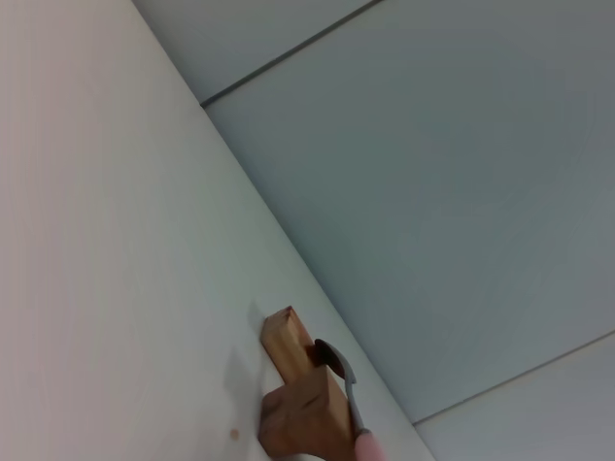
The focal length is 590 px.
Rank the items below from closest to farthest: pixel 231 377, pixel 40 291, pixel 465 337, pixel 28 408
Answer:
pixel 28 408, pixel 40 291, pixel 231 377, pixel 465 337

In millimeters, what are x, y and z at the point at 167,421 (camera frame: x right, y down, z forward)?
(-37, 51, 158)

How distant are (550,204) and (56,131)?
0.44 meters

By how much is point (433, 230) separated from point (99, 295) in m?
0.40

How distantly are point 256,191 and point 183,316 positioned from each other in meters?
0.28

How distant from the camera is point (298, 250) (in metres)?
0.52

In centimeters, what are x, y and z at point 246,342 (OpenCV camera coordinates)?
(-2.6, 4.8, 25.3)

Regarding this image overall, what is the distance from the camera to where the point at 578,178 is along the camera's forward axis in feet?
1.69

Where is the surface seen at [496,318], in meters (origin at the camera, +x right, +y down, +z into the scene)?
(0.182, 0.085, 0.573)

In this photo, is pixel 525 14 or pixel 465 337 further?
pixel 465 337

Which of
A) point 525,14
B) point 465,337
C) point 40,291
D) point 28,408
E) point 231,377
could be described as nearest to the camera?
point 28,408

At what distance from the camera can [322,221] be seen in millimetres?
509

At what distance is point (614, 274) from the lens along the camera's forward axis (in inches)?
22.13

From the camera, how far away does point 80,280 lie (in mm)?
155

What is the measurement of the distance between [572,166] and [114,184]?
421 millimetres

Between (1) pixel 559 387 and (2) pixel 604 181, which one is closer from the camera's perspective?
(2) pixel 604 181

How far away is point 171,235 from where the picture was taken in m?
0.24

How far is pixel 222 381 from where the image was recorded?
20.7 centimetres

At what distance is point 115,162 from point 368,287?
35.6 centimetres

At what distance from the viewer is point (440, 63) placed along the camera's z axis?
46.0 cm

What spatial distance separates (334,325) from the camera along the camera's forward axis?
1.620 feet

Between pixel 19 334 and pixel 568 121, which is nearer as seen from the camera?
pixel 19 334

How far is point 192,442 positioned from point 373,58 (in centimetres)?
35.5
